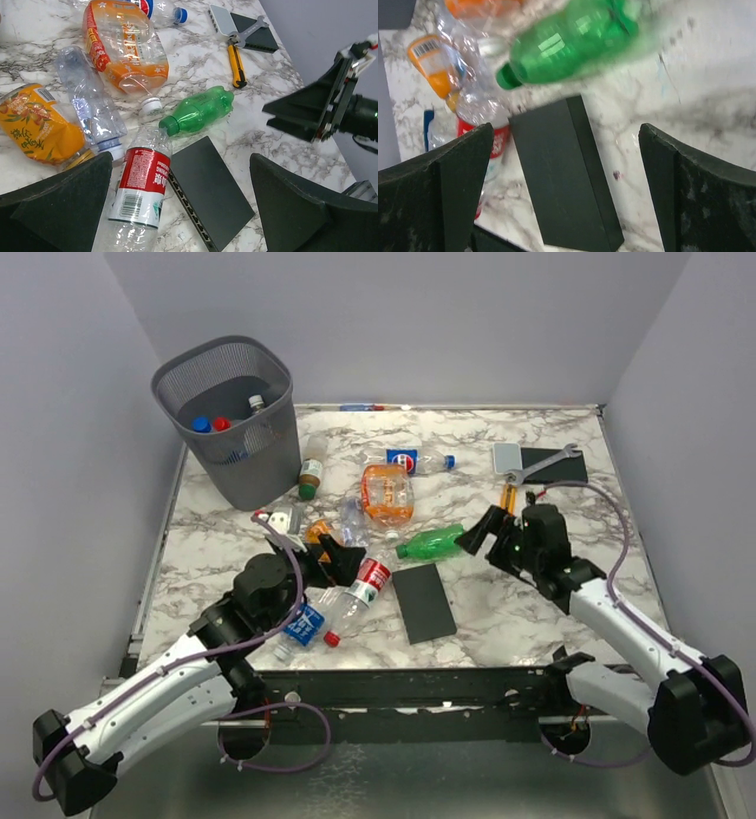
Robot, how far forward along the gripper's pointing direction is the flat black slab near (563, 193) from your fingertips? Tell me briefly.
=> Still 1.5 cm.
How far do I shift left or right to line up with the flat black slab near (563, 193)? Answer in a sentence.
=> That's 0.6 cm left.
